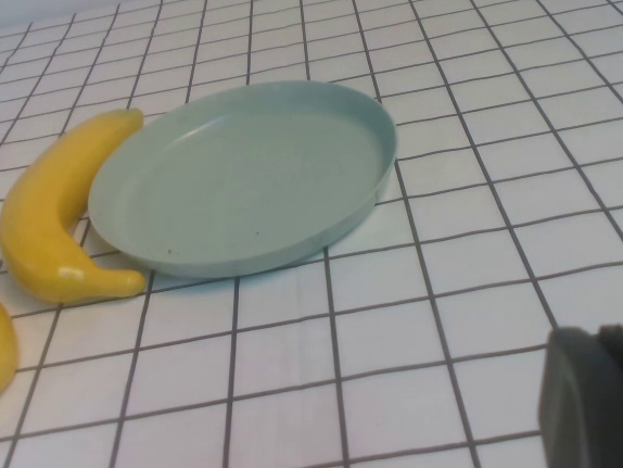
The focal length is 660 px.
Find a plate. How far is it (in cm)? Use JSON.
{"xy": [246, 179], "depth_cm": 41.9}
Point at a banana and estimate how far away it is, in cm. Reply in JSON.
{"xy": [47, 199], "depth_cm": 38.7}
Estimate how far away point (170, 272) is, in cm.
35.2
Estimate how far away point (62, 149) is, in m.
0.427
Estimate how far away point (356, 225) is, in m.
0.368
